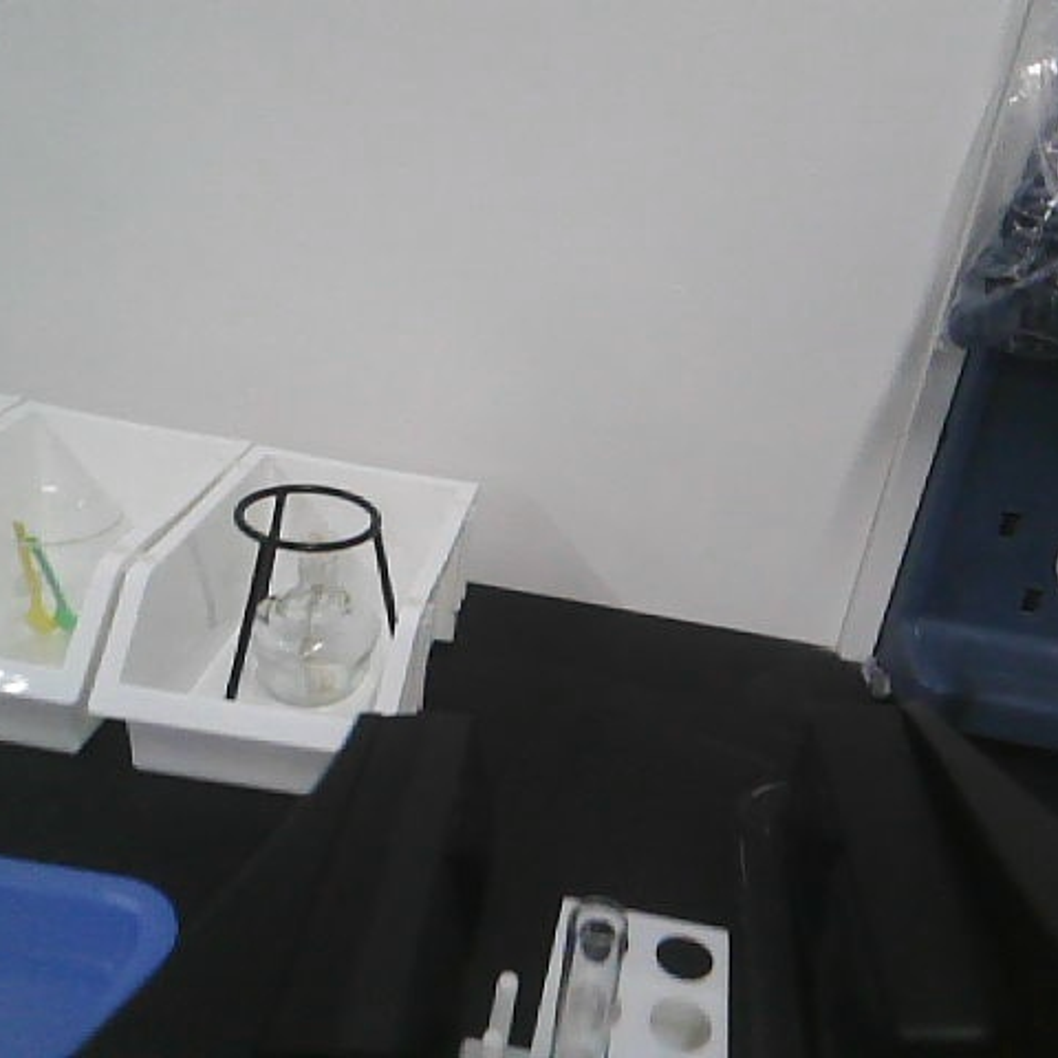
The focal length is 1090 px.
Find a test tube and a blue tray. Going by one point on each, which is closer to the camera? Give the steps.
Test tube: pixel (594, 946), depth ≈ 43.2 cm
Blue tray: pixel (45, 946), depth ≈ 48.7 cm
Depths: 43.2 < 48.7
Closer: test tube
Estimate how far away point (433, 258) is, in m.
0.756
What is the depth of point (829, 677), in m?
0.819
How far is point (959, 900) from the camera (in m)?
0.085
